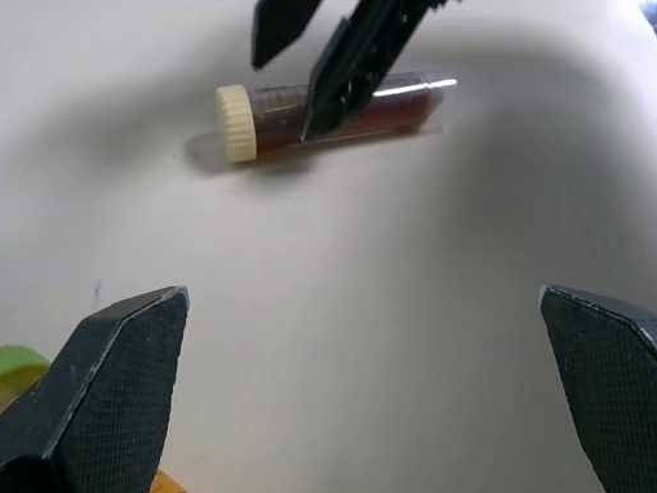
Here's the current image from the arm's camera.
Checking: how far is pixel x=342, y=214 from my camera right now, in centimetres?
Approximately 20.7cm.
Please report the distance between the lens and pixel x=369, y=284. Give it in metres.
That's 0.180m.
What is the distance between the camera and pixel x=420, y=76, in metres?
It's about 0.260m away.
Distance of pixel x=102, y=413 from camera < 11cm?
yes
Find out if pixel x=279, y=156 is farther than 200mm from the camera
yes
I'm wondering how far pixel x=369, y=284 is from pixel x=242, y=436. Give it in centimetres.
Approximately 6.7cm.
